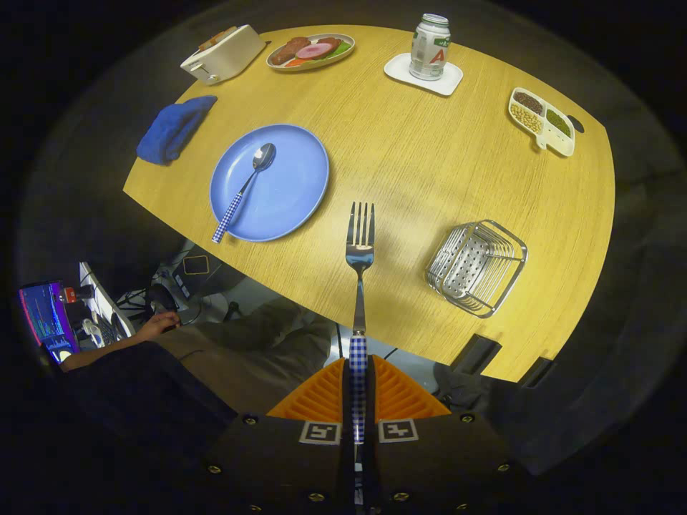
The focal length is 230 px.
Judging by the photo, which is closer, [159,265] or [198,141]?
[198,141]

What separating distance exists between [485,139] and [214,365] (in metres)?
0.598

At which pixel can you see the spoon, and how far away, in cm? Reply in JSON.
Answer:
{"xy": [262, 156], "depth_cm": 33.0}

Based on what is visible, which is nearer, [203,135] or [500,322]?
[500,322]

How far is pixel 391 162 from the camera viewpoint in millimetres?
323

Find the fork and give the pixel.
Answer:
(360,251)

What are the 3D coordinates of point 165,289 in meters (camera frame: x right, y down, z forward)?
(-1.217, 0.227, 1.245)

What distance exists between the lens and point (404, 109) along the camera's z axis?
0.314 meters

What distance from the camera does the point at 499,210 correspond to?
0.971ft

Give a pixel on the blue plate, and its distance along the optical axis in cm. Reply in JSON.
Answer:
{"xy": [295, 182], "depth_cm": 33.8}

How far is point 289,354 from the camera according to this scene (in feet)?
1.632

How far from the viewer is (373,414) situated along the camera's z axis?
0.074 meters

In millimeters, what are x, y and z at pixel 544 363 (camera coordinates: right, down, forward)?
(381, 229, 276)

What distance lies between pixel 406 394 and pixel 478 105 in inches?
19.37

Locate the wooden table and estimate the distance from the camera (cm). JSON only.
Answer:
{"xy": [412, 164], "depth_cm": 31.7}

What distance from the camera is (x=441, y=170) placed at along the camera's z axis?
31.0cm

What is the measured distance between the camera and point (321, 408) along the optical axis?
81 millimetres

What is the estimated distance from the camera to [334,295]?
344 millimetres

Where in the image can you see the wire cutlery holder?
(477,265)

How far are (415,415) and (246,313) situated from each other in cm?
139.7

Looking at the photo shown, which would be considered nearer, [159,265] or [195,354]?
[195,354]

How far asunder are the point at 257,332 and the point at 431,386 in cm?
108.1
